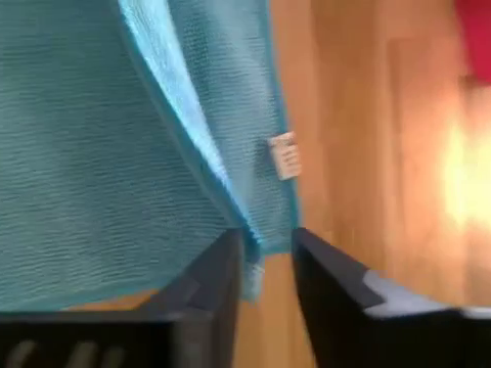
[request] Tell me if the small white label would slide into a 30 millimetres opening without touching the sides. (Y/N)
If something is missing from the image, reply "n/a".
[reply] Y.
